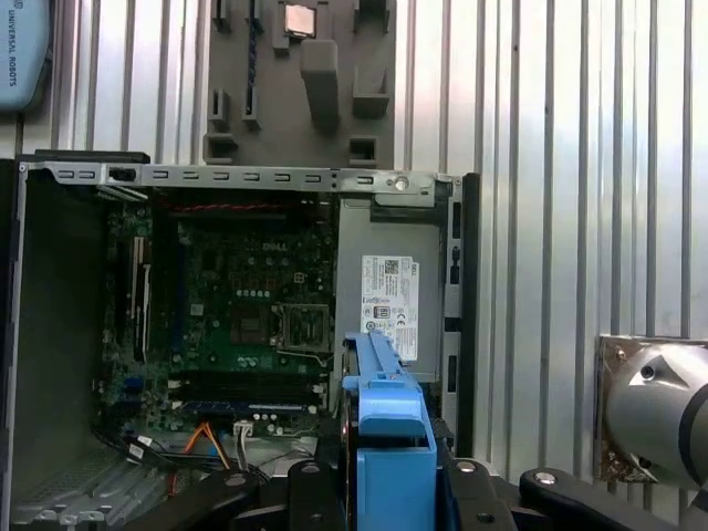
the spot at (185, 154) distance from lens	492 mm
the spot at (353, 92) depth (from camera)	486 mm
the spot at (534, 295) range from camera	492 mm
